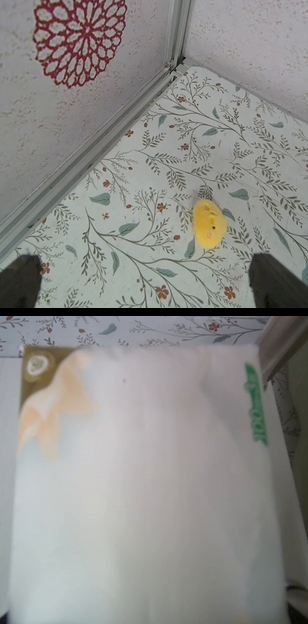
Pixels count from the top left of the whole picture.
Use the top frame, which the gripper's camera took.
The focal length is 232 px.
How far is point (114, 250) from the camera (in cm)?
33.0
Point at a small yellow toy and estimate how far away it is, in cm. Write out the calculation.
Location: (209, 224)
Endpoints: (193, 224), (226, 222)
Size in pixels = √((226 - 193)² + (224 - 222)²) = 33 px
Physical size ≈ 4.7 cm
Distance from the camera = focal length × physical size / size in pixels = 232 × 4.7 / 33 = 33.0 cm
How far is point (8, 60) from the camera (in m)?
0.267
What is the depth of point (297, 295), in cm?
6.8
